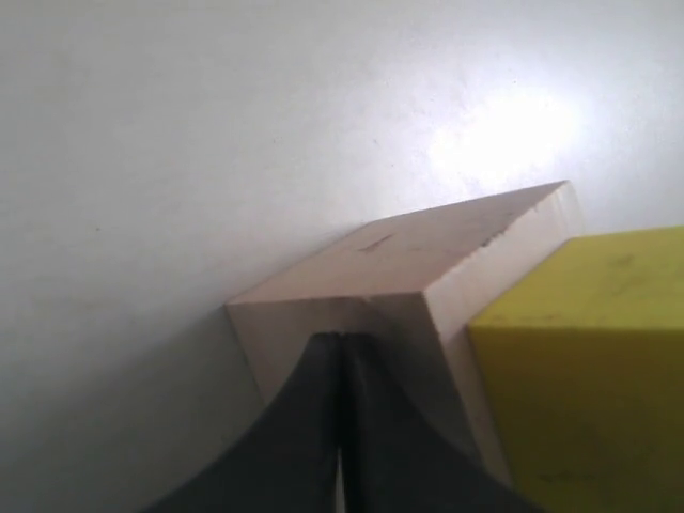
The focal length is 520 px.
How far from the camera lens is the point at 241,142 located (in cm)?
17.8

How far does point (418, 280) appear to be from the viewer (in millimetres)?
109

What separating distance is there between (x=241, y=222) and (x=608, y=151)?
13.03 inches

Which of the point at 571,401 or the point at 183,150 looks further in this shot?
the point at 183,150

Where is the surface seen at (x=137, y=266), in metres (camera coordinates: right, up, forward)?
(-0.057, -0.010, 0.149)

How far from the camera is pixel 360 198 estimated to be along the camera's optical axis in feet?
0.701

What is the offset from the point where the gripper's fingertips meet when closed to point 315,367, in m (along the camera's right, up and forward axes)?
(-0.006, 0.007, -0.022)

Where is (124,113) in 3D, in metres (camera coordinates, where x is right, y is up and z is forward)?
(-0.062, 0.034, 0.153)

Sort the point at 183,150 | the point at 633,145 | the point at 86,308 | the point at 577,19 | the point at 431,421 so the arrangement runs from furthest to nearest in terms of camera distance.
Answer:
the point at 633,145
the point at 577,19
the point at 183,150
the point at 86,308
the point at 431,421

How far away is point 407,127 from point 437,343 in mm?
155

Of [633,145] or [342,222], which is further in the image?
[633,145]

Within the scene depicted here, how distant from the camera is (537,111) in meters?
0.330

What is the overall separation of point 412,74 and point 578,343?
0.183m

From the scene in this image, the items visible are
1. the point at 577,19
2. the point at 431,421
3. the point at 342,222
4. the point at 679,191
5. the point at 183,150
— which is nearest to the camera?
the point at 431,421

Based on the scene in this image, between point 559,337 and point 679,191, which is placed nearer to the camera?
point 559,337

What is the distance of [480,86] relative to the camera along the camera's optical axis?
289mm

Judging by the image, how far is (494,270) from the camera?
0.118 meters

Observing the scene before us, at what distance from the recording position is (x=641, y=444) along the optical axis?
0.090m

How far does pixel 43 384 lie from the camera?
0.129 metres

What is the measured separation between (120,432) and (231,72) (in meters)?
0.116

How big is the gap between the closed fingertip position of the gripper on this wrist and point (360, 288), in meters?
0.020

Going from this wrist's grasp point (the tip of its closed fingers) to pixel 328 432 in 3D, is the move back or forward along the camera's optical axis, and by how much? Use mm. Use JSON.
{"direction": "back", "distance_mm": 40}

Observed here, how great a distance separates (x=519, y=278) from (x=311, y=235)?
0.285 feet

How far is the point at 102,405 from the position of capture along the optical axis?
0.137m

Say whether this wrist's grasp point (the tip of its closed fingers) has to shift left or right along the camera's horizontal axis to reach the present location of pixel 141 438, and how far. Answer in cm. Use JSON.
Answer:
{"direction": "left", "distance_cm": 5.5}

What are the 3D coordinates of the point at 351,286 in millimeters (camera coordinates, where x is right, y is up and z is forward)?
(3, -13, 124)

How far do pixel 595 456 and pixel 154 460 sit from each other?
110 millimetres
